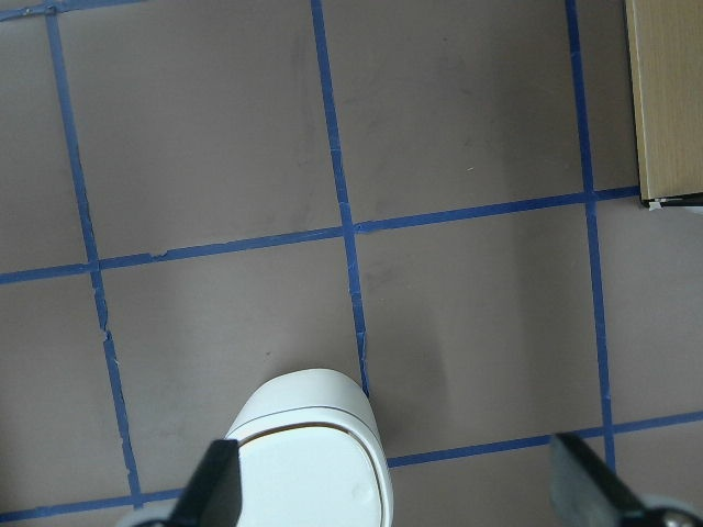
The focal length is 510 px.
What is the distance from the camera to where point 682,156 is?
47.3cm

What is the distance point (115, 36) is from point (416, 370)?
1.381 ft

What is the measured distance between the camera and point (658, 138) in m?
0.474

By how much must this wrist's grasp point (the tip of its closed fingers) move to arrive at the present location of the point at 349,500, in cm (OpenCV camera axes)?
(-1.7, 11.5, 21.0)

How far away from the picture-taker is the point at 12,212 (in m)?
0.469

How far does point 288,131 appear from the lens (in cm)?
47.4

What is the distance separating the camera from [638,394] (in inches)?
20.27

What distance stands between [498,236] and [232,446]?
0.401 meters

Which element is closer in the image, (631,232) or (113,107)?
(113,107)

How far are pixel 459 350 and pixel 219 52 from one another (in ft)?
1.193

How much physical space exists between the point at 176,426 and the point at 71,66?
1.158 ft

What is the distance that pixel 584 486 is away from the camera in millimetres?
122

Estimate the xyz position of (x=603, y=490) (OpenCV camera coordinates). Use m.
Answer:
(0.056, 0.052, 0.114)

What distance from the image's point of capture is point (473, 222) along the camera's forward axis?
0.491 m

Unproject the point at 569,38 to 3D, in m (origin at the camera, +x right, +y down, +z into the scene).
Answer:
(0.199, -0.208, 0.476)

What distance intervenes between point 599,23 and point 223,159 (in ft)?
1.231

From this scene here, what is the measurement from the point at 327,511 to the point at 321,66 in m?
0.376

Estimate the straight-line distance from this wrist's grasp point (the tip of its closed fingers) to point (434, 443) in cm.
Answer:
38.0

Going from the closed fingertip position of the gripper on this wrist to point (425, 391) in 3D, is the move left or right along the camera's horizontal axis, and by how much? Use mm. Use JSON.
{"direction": "right", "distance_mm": 57}

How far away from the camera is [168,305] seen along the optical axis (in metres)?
0.488

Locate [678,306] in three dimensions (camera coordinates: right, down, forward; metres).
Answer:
(0.321, 0.047, 0.507)

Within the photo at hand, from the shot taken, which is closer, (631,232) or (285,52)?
(285,52)

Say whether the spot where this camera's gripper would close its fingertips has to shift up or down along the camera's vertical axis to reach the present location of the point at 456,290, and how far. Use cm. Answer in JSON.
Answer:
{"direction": "up", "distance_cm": 3.0}

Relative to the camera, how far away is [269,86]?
1.538 ft
